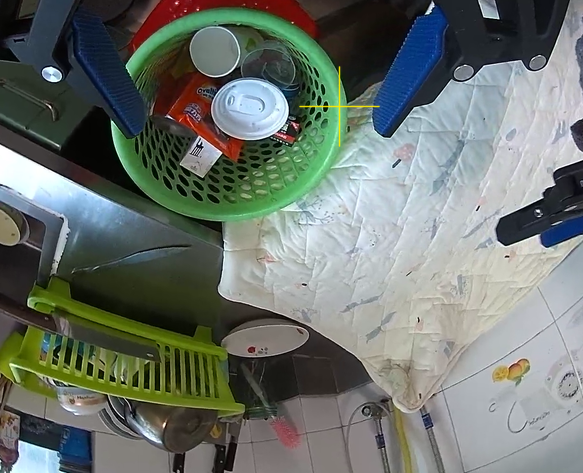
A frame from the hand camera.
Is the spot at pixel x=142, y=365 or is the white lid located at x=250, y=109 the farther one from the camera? The spot at pixel x=142, y=365
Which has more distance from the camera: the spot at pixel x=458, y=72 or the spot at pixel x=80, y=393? The spot at pixel x=80, y=393
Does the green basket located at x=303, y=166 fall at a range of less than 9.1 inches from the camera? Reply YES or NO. NO
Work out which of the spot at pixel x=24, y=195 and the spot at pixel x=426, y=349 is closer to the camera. The spot at pixel x=24, y=195
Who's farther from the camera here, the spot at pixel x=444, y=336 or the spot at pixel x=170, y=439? The spot at pixel x=444, y=336
